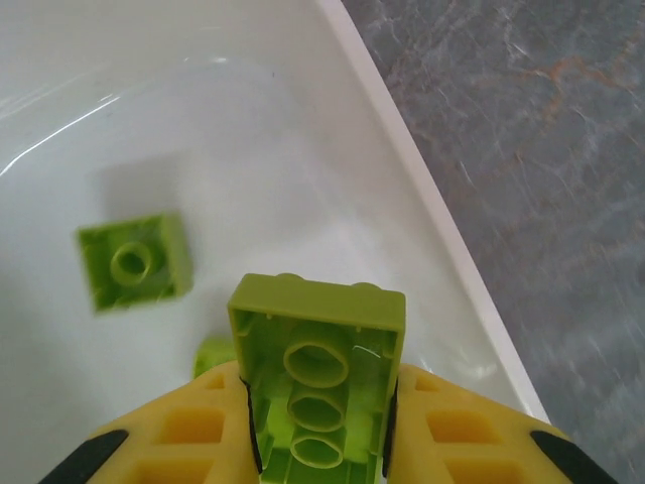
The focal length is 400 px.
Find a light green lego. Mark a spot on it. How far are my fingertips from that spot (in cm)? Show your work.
Where the fingertips would meet: pixel (328, 386), depth ~ 9.3 cm
Light green lego: pixel (137, 259), depth ~ 14.4 cm
Ahead = object depth - fingertip depth = 14.4 - 9.3 = 5.1 cm
Right of the fingertips ~ -7.0 cm
Down from the fingertips ~ -2.7 cm
Distance = sqrt(ahead**2 + right**2 + down**2) = sqrt(5.1**2 + (-7.0)**2 + (-2.7)**2) = 9.1 cm
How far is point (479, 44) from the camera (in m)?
0.169
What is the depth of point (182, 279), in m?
0.145
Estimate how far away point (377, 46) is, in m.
0.165
